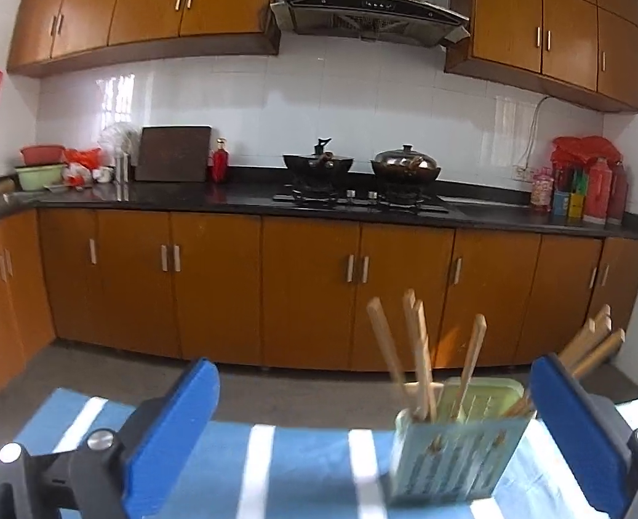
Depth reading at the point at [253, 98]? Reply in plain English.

Roughly 6.0 ft from the viewpoint.

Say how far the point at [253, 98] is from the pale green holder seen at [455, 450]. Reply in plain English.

Best guess: 6.2 ft.

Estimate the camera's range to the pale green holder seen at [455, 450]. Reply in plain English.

The pale green holder seen at [455, 450] sits about 1.0 ft away.

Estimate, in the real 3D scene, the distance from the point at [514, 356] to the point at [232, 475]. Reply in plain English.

I get 5.2 ft.

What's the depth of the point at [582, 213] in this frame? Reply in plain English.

It's 5.5 ft away.

